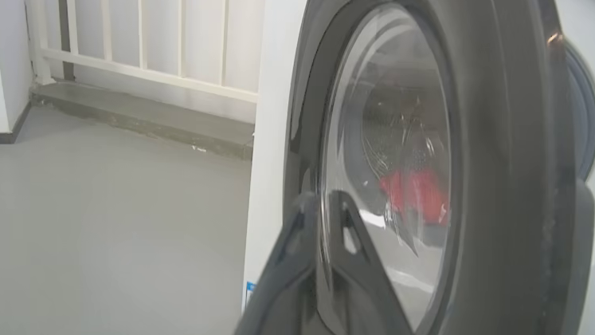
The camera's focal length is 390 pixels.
Any idea how far pixel 62,31 is from pixel 70,318?
Options: 1.46 m | 0.88 m
=> 1.46 m
What is the direct line distance between pixel 133,172 and pixel 163,169?
Options: 0.10 m | 0.04 m | 0.02 m
=> 0.10 m
Depth check: which is nearer the camera, pixel 133,172 or pixel 62,31?
Options: pixel 133,172 | pixel 62,31
=> pixel 133,172
camera to pixel 70,318 distance pls
Options: 0.79 m | 1.49 m
=> 0.79 m
How far is pixel 213,281 from where the picture was taken?
Options: 0.92 m | 0.12 m | 0.47 m | 0.24 m
=> 0.92 m
